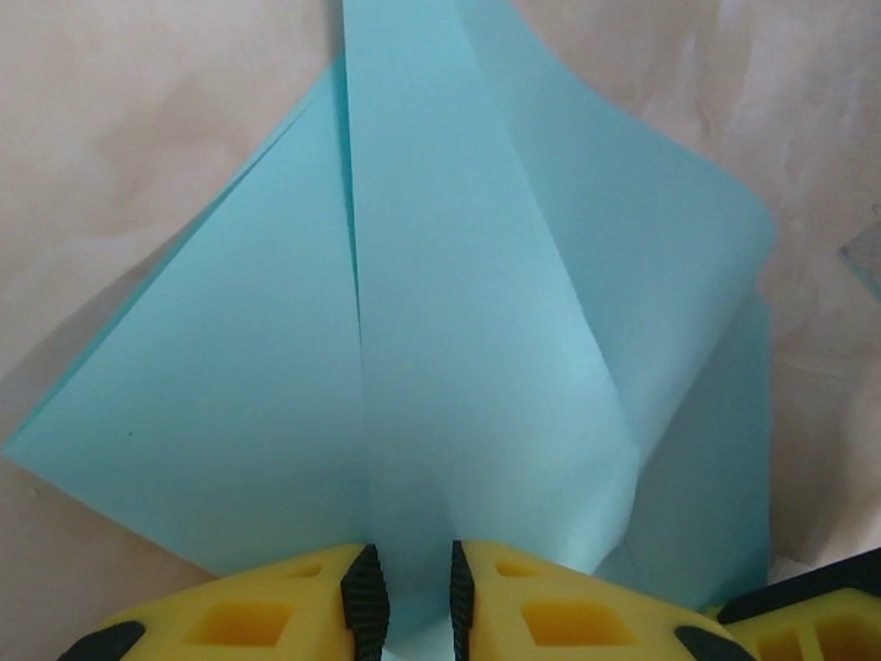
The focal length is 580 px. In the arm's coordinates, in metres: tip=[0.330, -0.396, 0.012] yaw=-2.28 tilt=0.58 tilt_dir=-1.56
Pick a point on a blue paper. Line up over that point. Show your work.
Blue paper: pixel (501, 366)
Going straight down, the gripper lands at: (408, 565)
Gap right in the picture ≈ 0.015 m
Gap up in the picture ≈ 0.032 m
Picture right, in the arm's axes = (cos(yaw), sin(yaw)) = (cos(-2.28), sin(-2.28)) = (-0.651, -0.759)
Picture up, in the arm's axes = (-sin(yaw), cos(yaw)) = (0.759, -0.651)
Move = gap right * picture right + gap up * picture up = 0.015 * (-0.651, -0.759) + 0.032 * (0.759, -0.651) = (0.015, -0.032) m
Target = tip + move = (0.330, -0.396) + (0.015, -0.032) = (0.345, -0.428) m
Distance to move = sqrt(0.015^2 + (-0.032)^2) = 0.035 m
Already lined up (within 0.02 m)? 0.035 >= 0.02, so no
